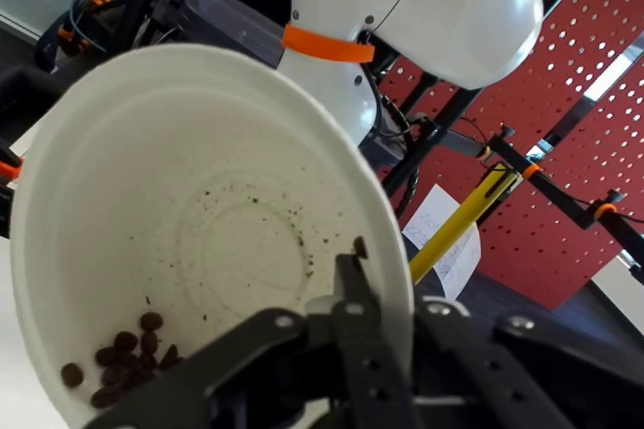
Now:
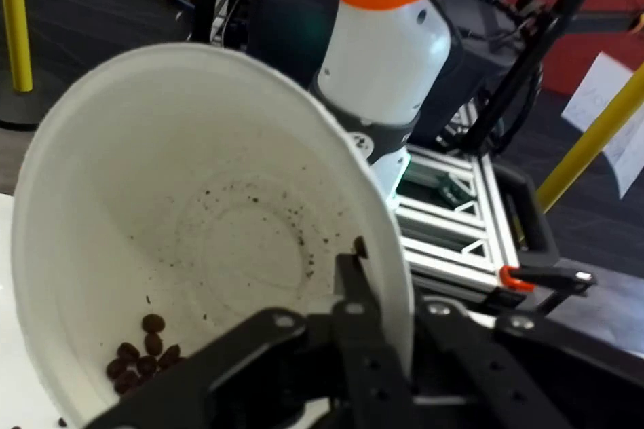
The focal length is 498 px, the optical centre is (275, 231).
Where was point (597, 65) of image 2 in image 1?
[431, 195]
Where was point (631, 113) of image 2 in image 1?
[457, 237]
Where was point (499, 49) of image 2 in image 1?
[391, 145]
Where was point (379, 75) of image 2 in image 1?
hidden
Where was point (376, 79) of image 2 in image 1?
hidden
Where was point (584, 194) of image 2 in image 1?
hidden
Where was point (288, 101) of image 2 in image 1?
moved
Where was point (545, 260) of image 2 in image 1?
hidden
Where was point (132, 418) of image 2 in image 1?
on the gripper
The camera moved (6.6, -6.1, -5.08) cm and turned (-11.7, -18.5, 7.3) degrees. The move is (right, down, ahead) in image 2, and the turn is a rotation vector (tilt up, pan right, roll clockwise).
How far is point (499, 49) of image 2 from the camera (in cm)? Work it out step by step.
In image 1: (391, 145)
Lens distortion: small
With the camera's turn undone = (391, 145) rotated by (11.7, 18.5, -7.3) degrees = (574, -17)
Disparity in x = 574 - 499 = 75 px
Pixels from centre = 574 - 275 = 299 px
Depth = (focal length · move right - pixels from centre · move ahead) / disparity = (498 · 6.6 - 299 · (-5.08)) / 75 = (3286.8 - (-1518.92)) / 75 = 4805.72 / 75 = 64.1 cm
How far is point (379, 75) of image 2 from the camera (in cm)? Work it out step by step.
In image 1: hidden, so can't triangulate
Estimated depth ≈ 45.6 cm
